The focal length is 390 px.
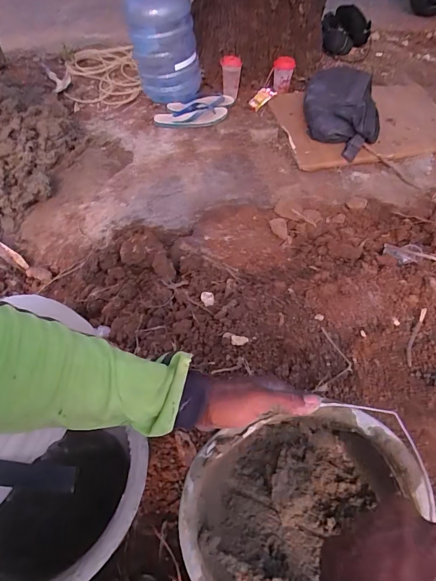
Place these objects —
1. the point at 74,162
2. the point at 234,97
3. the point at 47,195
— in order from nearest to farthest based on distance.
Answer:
the point at 47,195 < the point at 74,162 < the point at 234,97

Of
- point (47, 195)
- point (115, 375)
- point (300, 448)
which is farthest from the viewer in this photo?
point (47, 195)

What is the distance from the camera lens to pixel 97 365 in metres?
0.362

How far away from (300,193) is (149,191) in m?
0.543

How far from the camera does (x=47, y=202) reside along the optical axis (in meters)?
1.242

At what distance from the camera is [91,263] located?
1.092 m

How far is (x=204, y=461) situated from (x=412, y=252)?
0.840m

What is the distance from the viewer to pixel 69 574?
15.55 inches

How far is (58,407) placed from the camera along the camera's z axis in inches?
13.55

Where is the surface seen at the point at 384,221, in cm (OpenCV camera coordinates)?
(51.0, -21.3, 118.5)

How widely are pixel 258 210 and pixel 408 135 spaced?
75.4cm

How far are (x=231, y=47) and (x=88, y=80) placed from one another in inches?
27.60

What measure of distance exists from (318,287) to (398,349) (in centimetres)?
20.6

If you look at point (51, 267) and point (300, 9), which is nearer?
point (51, 267)

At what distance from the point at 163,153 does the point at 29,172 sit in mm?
472

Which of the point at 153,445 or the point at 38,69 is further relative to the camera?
the point at 38,69

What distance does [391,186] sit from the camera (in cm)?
142.3

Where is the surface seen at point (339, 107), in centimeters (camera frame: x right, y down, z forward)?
(44.8, -67.5, 142.1)

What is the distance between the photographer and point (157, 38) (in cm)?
151.3

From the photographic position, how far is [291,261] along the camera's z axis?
1.065 meters

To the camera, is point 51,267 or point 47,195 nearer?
point 51,267

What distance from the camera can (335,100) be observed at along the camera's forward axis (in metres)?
1.452

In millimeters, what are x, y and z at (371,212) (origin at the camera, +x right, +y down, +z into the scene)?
(502, -257, 1264)
